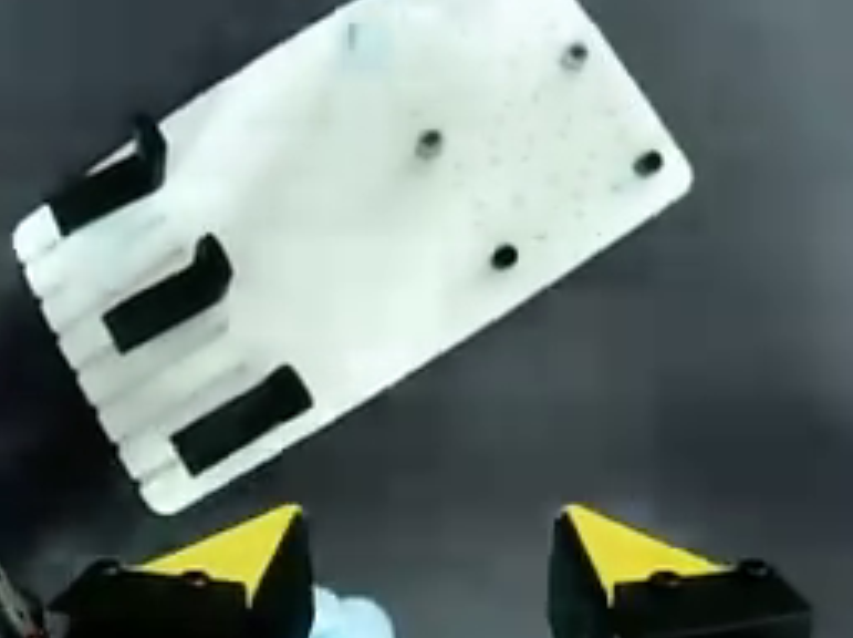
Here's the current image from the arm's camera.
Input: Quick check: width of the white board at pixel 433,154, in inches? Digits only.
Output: 6.3
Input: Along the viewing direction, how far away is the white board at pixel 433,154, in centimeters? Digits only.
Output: 31.2
